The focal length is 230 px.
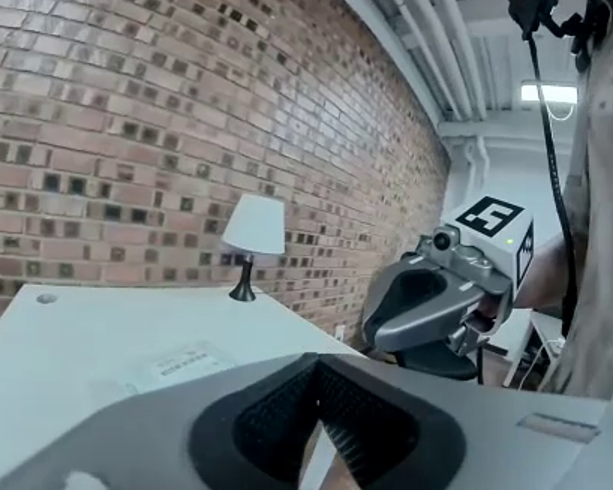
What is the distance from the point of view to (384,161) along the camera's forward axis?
4.700 ft

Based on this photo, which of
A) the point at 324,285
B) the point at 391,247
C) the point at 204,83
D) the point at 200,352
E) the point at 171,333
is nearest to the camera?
the point at 200,352

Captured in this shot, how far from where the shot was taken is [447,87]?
151.2 cm

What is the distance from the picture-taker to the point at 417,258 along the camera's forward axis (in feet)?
0.72

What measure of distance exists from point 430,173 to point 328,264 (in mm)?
1724

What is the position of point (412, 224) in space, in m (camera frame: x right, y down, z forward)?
(1.005, -0.200, 2.010)

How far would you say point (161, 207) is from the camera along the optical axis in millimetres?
615

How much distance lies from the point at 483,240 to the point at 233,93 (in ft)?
2.73

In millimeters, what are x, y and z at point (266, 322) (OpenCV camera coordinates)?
(-117, 224, 625)

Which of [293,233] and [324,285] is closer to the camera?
[293,233]

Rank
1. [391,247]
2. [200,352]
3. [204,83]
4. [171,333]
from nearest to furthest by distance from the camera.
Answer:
1. [200,352]
2. [171,333]
3. [204,83]
4. [391,247]

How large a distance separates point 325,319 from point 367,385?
1331 mm

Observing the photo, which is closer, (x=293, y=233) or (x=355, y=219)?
(x=293, y=233)

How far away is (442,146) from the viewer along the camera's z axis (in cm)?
230.4

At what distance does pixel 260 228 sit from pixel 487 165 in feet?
9.11

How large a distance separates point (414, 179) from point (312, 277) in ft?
4.51

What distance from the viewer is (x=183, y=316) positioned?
1.754ft

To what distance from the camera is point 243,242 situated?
26.29 inches

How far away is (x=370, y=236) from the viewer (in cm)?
149.4

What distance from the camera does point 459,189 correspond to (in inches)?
102.44

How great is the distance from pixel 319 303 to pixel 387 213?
844 mm

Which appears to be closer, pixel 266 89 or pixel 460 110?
pixel 266 89

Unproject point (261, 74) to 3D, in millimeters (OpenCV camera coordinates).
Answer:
(-171, -640, 722)
